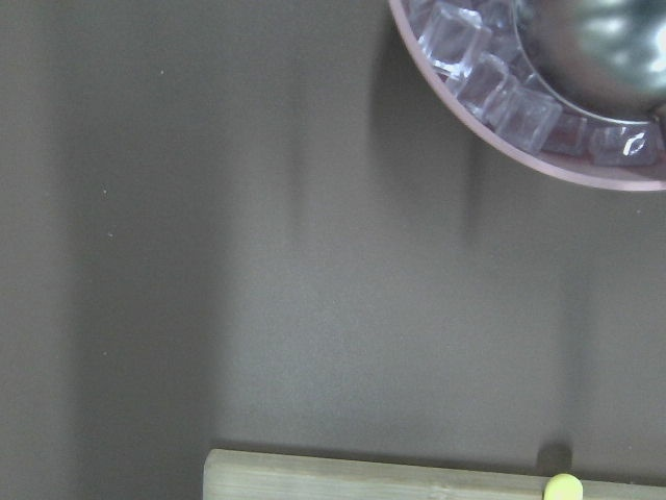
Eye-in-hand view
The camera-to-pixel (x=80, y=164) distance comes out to 28 cm.
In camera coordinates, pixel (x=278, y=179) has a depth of 28 cm.
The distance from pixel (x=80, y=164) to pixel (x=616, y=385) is 35 cm.
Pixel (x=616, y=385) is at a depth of 30 cm.
